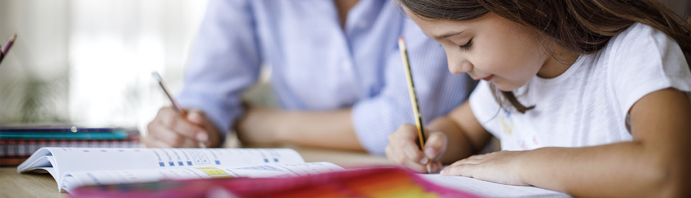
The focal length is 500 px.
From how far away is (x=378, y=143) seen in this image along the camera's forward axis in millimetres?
1071

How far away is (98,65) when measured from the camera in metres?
3.15

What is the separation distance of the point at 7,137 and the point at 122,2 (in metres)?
2.73

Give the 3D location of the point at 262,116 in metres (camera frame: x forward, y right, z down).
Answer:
(1.28, -0.21, 0.05)

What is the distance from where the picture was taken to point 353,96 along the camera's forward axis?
125 centimetres

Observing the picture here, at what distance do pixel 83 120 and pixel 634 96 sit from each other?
126 inches

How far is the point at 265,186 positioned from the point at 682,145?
0.37 metres

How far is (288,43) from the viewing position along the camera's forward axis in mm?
1272

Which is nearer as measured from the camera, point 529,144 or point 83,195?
point 83,195

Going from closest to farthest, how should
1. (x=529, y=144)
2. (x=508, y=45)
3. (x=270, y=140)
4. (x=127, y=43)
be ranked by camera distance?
1. (x=508, y=45)
2. (x=529, y=144)
3. (x=270, y=140)
4. (x=127, y=43)

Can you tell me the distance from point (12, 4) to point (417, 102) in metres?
3.20

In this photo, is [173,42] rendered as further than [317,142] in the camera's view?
Yes

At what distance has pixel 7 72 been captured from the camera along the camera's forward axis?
2.84 metres

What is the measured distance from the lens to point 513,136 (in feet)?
2.84

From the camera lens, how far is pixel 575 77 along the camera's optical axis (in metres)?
0.72

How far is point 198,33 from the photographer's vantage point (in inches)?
51.6

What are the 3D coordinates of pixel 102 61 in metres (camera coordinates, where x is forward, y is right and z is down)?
(3.17, -1.54, -0.24)

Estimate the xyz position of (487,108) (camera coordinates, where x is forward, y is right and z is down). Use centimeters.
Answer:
(89, 25, 2)

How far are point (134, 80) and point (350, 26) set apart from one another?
8.23ft

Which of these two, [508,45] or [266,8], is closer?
[508,45]

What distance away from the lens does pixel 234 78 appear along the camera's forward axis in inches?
50.7

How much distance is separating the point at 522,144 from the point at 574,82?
15 centimetres

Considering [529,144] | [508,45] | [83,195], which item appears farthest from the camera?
[529,144]
